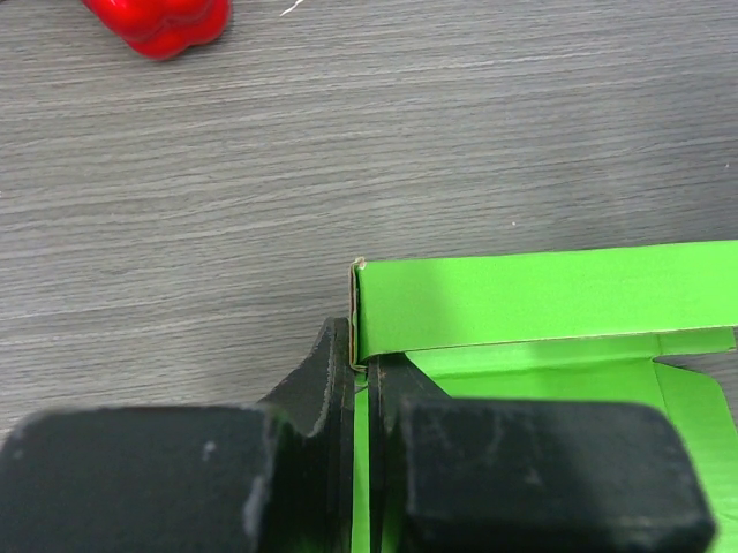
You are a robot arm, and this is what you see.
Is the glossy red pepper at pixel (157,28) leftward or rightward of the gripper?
left
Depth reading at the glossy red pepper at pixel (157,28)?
17.7 centimetres
